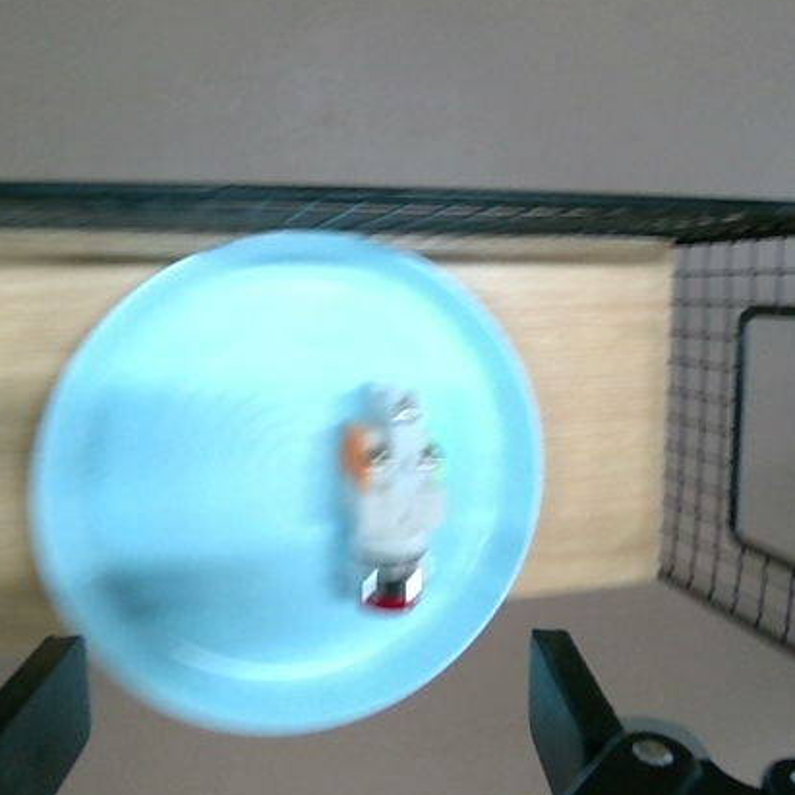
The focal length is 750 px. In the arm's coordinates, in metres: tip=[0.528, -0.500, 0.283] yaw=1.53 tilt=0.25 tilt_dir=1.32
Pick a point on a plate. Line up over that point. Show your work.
Plate: at (192, 530)
Going straight down, the gripper lands at: (250, 477)
Error right in the image ≈ -0.023 m
Error up in the image ≈ -0.020 m
Image right, in the arm's axes = (cos(yaw), sin(yaw)) = (cos(1.53), sin(1.53)) = (0.041, 0.999)
Image up, in the arm's axes = (-sin(yaw), cos(yaw)) = (-0.999, 0.041)
Move = error right × image right + error up × image up = -0.023 × (0.041, 0.999) + (-0.020) × (-0.999, 0.041) = (0.019, -0.024) m
New position = tip + move = (0.528, -0.500) + (0.019, -0.024) = (0.547, -0.524) m
Length of the move = √(0.019² + (-0.024)²) = 0.031 m
Lined up to begin with (within 0.02 m)? 0.031 ≥ 0.02, so no
